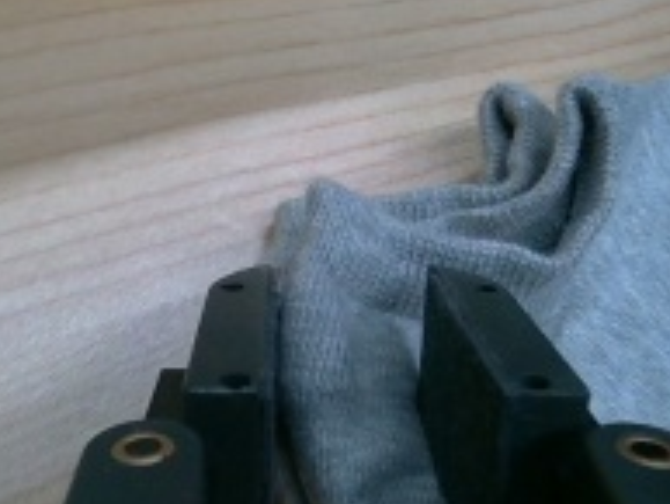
[INFO] depth reading for the bunched cuff at (348, 394): 12.8 cm
[INFO] camera-nearest of the point at (459, 352) and the point at (46, 144): the point at (459, 352)
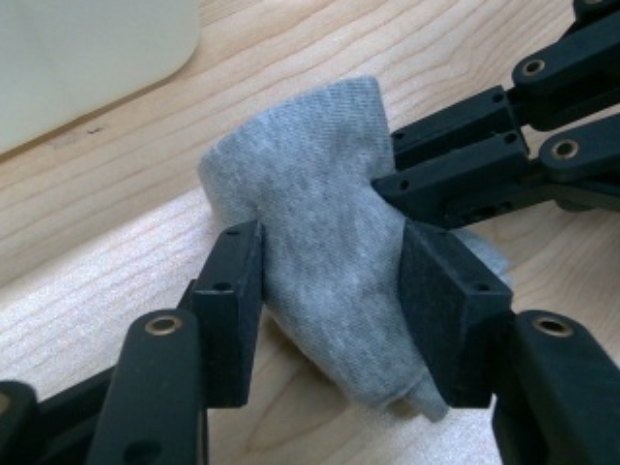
[INFO] depth reading for the small grey knitted cloth at (322, 262): 12.6 cm
[INFO] camera-nearest of the point at (603, 372) and the point at (380, 194): the point at (603, 372)
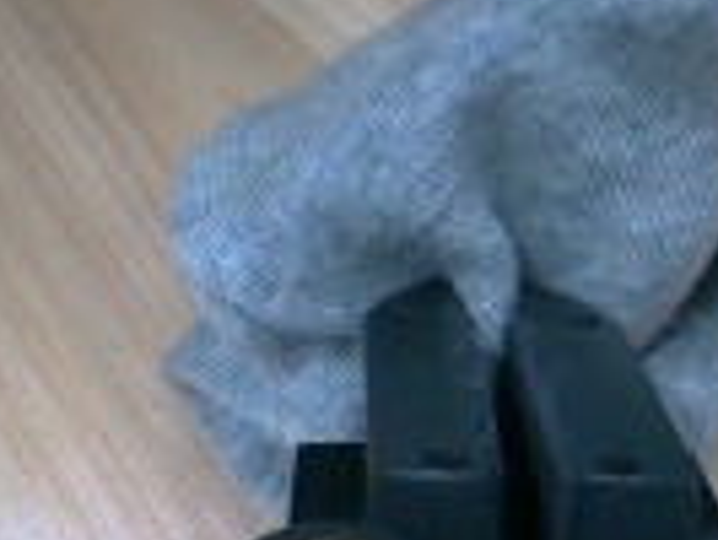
[INFO] depth reading for the bunched grey sock at (704, 78): 8.9 cm
[INFO] camera-nearest of the point at (2, 105) and the point at (159, 483): the point at (159, 483)
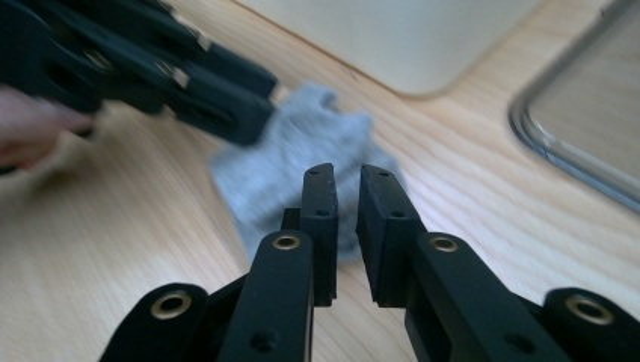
[INFO] depth reading for the sock at (287, 165): 16.2 cm
[INFO] camera-nearest of the point at (467, 68) and the point at (23, 340): the point at (23, 340)
